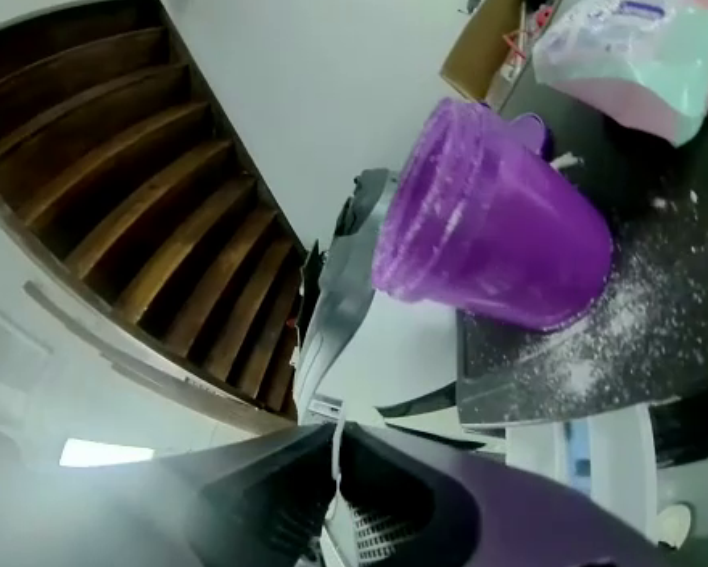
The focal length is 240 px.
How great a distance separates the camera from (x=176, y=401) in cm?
115.8

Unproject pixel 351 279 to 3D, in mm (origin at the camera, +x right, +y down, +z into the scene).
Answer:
(-5, -9, 548)

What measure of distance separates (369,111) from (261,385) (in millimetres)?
1773

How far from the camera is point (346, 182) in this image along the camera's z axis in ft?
5.098

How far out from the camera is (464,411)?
10.25 inches

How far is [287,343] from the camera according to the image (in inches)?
70.74

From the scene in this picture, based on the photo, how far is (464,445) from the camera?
591 millimetres

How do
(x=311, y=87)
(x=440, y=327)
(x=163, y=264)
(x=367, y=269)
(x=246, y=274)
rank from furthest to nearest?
(x=246, y=274)
(x=311, y=87)
(x=163, y=264)
(x=367, y=269)
(x=440, y=327)

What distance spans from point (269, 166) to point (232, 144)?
27.7cm

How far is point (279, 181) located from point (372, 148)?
65.4cm

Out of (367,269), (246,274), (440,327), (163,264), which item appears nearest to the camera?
(440,327)

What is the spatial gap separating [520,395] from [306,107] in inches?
62.81

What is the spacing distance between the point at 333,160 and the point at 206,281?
3.437ft

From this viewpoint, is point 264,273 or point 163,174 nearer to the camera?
point 163,174

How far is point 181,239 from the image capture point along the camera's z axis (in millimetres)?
1051

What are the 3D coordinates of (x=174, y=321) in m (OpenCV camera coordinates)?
(-0.889, 0.173, 1.024)

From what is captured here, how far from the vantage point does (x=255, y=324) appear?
156.7cm

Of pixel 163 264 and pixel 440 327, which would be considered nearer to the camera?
pixel 440 327

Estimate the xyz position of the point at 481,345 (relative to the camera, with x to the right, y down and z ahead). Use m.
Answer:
(0.163, 0.076, 0.281)

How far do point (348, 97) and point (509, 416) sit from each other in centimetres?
155.1

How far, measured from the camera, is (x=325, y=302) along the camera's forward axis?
0.544m

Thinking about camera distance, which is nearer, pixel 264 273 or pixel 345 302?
pixel 345 302

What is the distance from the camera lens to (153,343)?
2.668ft
